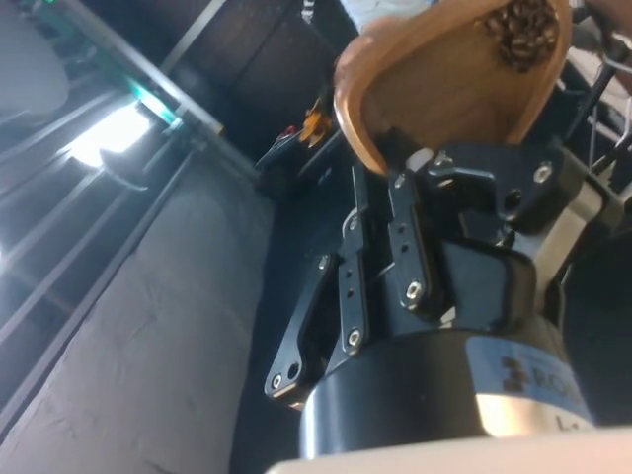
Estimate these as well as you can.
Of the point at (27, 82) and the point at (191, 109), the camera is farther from the point at (191, 109).
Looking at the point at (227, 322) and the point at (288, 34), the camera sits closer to the point at (227, 322).
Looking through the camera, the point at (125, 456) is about 195 cm away.
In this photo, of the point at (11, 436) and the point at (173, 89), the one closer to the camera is the point at (11, 436).
